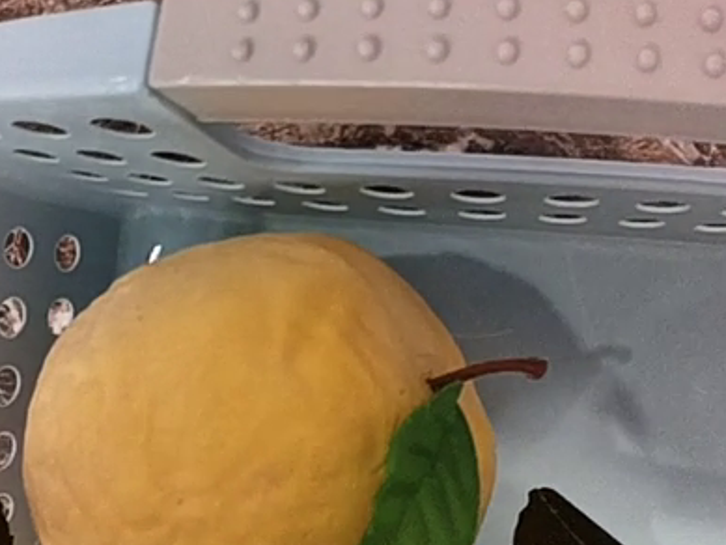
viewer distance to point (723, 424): 4.7 inches
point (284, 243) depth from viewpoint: 3.5 inches
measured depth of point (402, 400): 3.3 inches
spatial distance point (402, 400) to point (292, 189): 1.8 inches
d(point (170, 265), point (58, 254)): 2.3 inches
